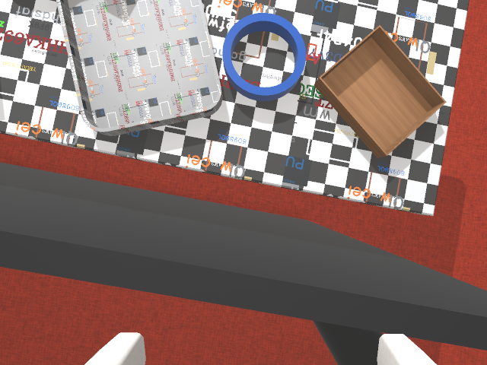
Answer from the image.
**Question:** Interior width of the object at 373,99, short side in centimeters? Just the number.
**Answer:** 9.1

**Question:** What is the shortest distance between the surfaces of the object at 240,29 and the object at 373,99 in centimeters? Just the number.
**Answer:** 1.9

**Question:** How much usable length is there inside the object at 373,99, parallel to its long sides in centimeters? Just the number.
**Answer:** 11.4

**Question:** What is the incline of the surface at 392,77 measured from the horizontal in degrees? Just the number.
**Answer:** 0

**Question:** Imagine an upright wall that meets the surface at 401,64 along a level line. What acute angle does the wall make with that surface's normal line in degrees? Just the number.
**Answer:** 89

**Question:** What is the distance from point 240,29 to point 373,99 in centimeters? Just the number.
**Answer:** 17.7

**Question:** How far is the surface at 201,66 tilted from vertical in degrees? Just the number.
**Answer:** 90

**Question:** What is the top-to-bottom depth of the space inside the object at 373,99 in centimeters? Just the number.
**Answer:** 2.5

